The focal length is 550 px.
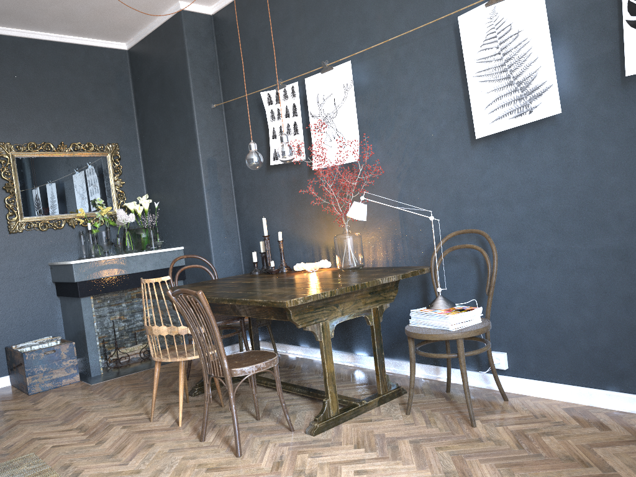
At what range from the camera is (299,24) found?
3993 millimetres

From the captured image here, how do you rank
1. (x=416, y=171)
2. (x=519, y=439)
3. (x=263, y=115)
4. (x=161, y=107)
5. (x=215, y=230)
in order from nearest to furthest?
(x=519, y=439) < (x=416, y=171) < (x=263, y=115) < (x=215, y=230) < (x=161, y=107)

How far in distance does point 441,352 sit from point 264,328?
184 centimetres

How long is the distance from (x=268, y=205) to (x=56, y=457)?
2.40m

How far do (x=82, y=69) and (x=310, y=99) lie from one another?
256 centimetres

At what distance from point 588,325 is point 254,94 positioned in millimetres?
3031

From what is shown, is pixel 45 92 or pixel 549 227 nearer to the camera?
pixel 549 227

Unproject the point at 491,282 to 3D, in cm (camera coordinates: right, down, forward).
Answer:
(91, 18, 287)

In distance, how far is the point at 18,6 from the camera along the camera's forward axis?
170 inches

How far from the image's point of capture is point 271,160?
4.24 m

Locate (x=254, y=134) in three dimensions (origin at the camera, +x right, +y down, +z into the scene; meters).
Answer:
(-0.52, -0.93, 4.55)

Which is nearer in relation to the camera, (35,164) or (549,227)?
(549,227)

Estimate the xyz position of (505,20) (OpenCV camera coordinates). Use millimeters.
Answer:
(934, -1130, 2748)

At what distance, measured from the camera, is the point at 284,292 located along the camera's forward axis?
2.76 m

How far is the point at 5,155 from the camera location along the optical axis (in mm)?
4636

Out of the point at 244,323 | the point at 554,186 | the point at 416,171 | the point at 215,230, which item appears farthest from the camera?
the point at 215,230

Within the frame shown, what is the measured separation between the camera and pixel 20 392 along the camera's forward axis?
4322mm

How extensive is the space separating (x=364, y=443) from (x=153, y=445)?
1117 mm

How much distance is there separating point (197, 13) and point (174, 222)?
1836mm

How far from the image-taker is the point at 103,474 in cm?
258

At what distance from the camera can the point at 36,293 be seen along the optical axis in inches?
188

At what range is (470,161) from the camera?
309cm
